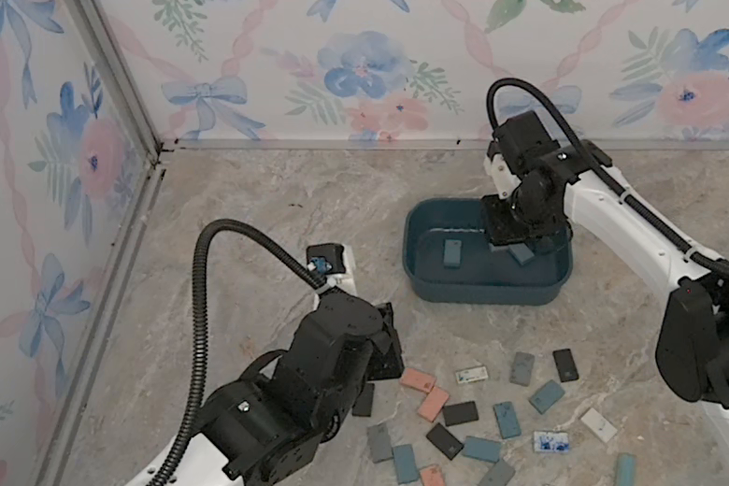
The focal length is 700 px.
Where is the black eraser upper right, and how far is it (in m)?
(564, 361), 0.965 m
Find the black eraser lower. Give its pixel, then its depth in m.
(441, 437), 0.899 m
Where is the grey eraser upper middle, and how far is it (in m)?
(521, 374), 0.950 m
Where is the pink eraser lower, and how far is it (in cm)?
(432, 406), 92.2 cm
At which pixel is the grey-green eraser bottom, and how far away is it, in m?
(496, 478), 0.863 m
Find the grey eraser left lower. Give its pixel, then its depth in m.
(379, 436), 0.900 m
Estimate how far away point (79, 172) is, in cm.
105.0
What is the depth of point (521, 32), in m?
1.095
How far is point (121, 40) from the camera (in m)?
1.086
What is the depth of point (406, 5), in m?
1.058
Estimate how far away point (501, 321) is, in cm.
100.4
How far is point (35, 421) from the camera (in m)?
0.931
